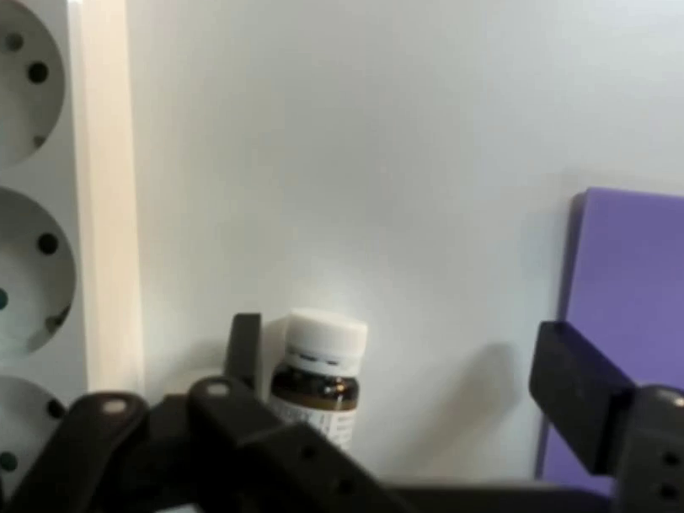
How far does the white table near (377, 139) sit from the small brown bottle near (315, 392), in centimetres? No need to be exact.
7
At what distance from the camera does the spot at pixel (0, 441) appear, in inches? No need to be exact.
6
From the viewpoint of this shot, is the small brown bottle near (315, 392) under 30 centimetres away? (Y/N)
Y
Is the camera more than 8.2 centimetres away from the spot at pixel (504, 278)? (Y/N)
Y
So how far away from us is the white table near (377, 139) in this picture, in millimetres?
175
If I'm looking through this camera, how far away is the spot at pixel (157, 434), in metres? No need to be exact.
0.11
